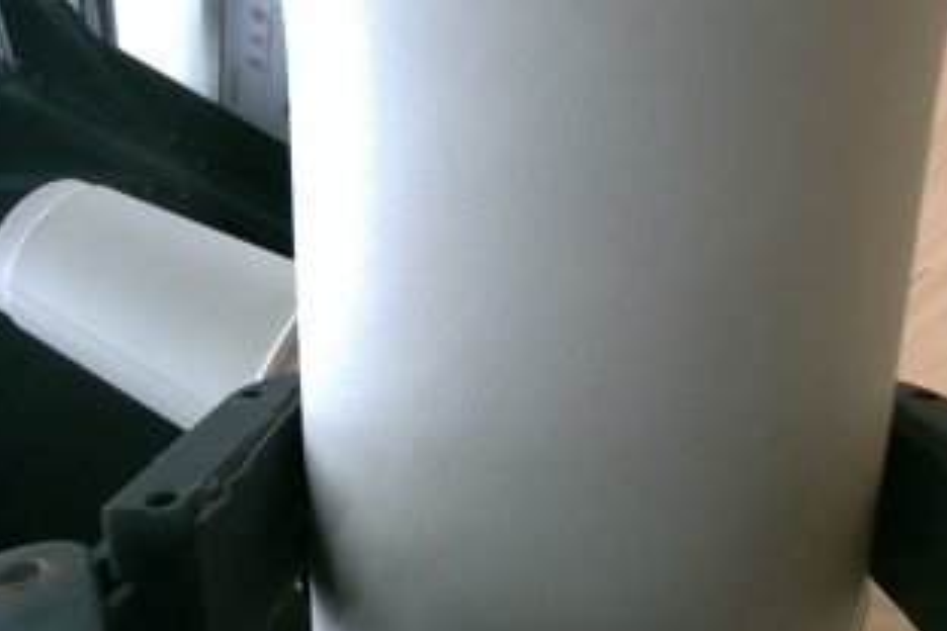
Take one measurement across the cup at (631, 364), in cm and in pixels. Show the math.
Actual span ~ 6.5 cm
Endpoints: (302, 364), (893, 364)
Span in pixels = 893 - 302 = 591 px
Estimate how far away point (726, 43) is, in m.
0.054
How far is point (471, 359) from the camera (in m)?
0.062
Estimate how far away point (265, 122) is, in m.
1.849
